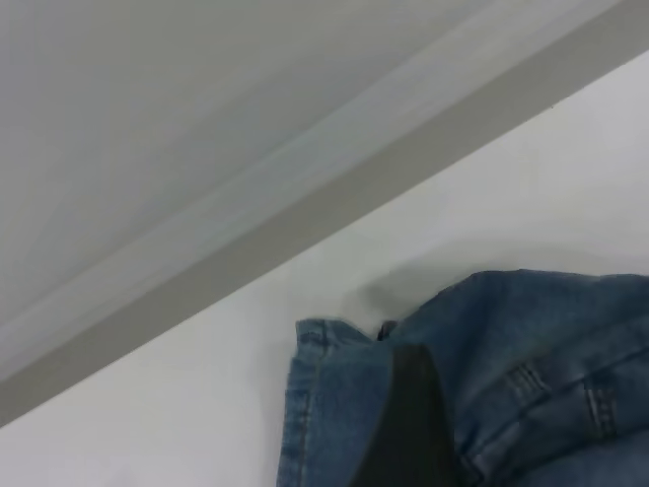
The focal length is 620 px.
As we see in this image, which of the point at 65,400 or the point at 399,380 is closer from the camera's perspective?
the point at 399,380

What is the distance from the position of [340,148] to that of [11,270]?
240mm

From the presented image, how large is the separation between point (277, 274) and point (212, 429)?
4.31 inches

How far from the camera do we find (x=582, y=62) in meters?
0.41

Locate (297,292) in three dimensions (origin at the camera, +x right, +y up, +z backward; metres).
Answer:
(-0.023, -0.028, -0.415)

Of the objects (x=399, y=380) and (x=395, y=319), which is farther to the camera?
(x=395, y=319)

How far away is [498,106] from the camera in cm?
42.5

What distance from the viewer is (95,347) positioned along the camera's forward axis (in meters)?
0.44

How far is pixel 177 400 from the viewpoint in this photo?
0.41 meters

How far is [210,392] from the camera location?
0.41 m

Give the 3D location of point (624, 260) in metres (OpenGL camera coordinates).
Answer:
(0.178, -0.005, -0.381)

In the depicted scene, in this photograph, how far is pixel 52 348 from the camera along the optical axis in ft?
1.49

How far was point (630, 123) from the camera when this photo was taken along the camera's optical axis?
39.7cm

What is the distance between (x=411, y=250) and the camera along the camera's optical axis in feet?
1.34

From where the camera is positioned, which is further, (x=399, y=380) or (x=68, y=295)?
(x=68, y=295)

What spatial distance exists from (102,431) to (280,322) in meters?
0.14

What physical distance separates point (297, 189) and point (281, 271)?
0.06 m

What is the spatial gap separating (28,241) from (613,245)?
1.242 ft

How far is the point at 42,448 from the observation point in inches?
16.75

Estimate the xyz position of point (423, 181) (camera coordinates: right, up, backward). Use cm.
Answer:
(6.2, 4.7, -41.7)

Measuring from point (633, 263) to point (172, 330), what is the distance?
0.976ft
